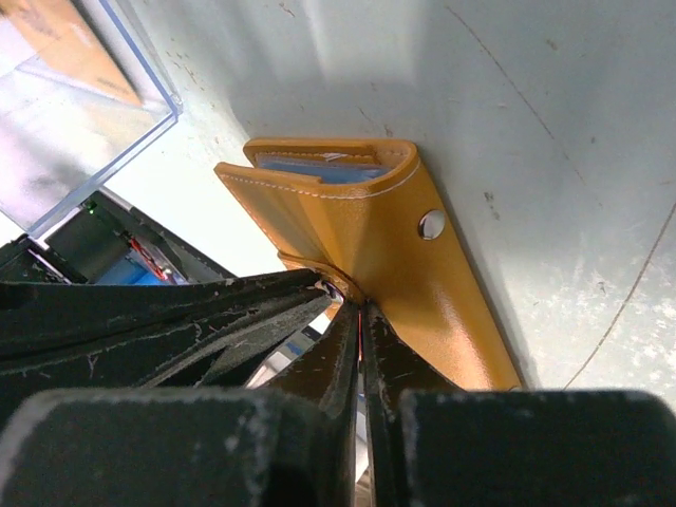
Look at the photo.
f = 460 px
The camera is separated from point (281, 429) by 3 cm.
From the camera's viewpoint, the farther of point (586, 367) and point (99, 211) is point (99, 211).
The camera is separated from point (78, 379) by 10 cm.
From the look of it, point (645, 338) is 9 cm from the camera.
Relative to the camera, point (563, 123) sits at a depth of 7 cm.
Along the camera's viewing axis, point (641, 174) is 6 cm out.
The estimated distance from point (586, 367) to point (78, 379) is 12 cm.
